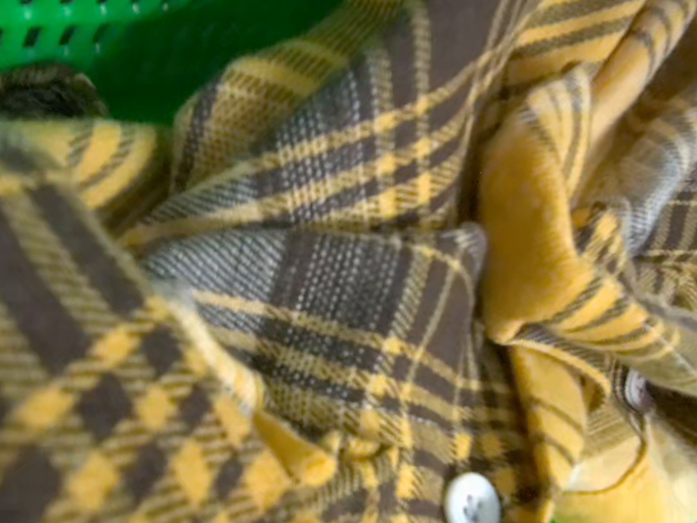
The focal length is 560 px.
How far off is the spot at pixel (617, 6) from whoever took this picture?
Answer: The spot at pixel (617, 6) sits about 150 mm away.
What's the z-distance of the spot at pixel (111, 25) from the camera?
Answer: Approximately 128 mm.
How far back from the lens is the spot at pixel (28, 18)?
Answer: Its depth is about 115 mm.
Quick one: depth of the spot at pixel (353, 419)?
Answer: 88 mm, roughly.
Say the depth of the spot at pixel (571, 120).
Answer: Approximately 131 mm.
